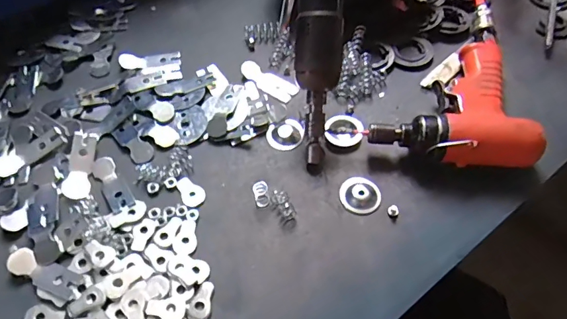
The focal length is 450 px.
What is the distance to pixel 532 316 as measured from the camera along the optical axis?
33.91 inches

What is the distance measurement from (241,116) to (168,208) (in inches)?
4.38

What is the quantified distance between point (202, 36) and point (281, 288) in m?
0.294

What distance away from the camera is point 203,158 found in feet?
1.307

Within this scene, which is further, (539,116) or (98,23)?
(98,23)

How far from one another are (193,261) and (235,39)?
25.8 cm

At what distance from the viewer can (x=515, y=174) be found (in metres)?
0.387

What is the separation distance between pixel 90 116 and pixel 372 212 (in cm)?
27.8

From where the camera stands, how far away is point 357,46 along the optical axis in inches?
18.05

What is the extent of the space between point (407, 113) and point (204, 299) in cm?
25.1

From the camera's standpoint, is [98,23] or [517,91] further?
[98,23]

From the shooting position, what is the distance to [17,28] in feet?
1.584

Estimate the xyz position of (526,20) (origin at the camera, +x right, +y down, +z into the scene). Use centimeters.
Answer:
(25.5, -14.6, 48.3)

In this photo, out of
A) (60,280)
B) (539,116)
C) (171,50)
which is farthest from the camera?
(171,50)

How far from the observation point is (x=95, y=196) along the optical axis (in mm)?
372

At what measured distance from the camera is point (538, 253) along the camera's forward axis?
0.837 m

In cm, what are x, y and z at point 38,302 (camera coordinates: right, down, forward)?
(-18.4, 10.7, 32.4)

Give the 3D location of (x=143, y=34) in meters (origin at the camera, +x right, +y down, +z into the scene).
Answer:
(-0.156, -0.140, 0.496)

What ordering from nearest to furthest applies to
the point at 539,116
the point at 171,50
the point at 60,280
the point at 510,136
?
the point at 60,280
the point at 510,136
the point at 539,116
the point at 171,50

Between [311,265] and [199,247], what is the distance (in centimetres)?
9.0

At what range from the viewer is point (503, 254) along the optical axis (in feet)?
2.817

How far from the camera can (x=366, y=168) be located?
398 mm

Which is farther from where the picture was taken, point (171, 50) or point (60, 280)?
point (171, 50)
